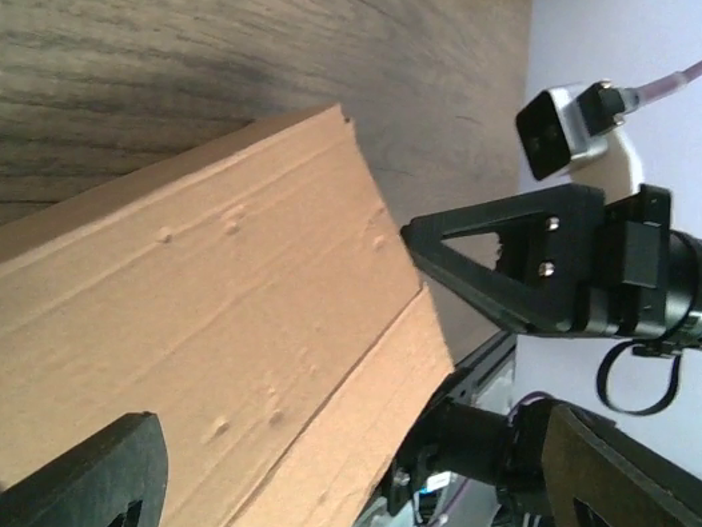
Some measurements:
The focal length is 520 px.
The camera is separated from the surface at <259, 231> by 18 cm.
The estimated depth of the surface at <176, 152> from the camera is 22 cm.
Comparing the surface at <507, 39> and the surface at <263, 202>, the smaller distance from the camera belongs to the surface at <263, 202>.
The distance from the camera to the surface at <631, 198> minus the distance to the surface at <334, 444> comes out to 4 cm.
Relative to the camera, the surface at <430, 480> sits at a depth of 52 cm.
